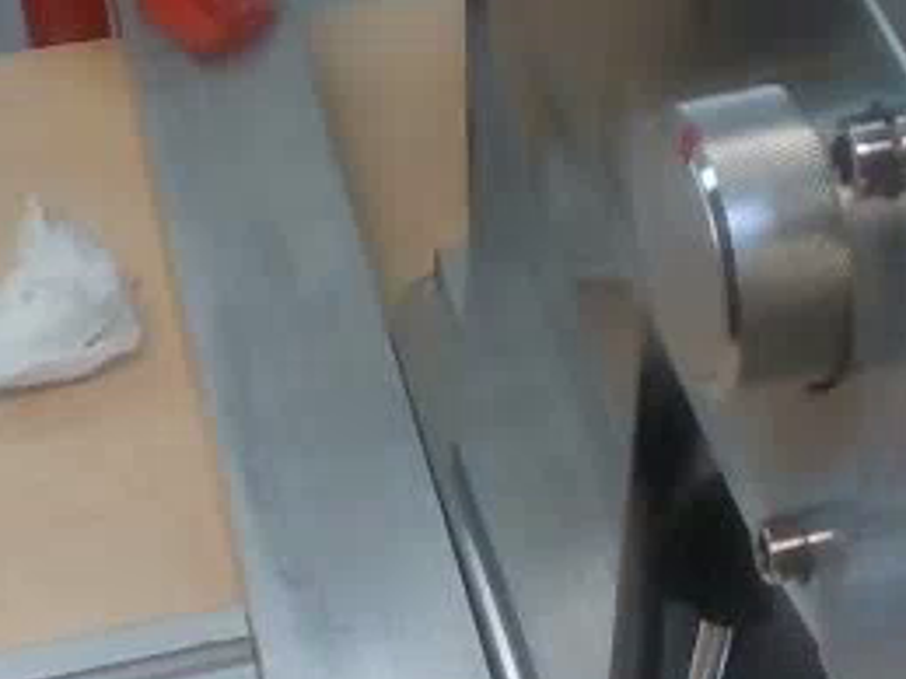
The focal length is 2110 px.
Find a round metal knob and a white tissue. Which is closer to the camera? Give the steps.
Round metal knob: pixel (736, 211), depth: about 24.5 cm
White tissue: pixel (54, 320), depth: about 60.0 cm
Depths: 24.5 < 60.0
Closer: round metal knob
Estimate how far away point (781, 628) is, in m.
0.373
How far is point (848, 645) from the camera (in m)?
0.272
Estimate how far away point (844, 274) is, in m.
0.242
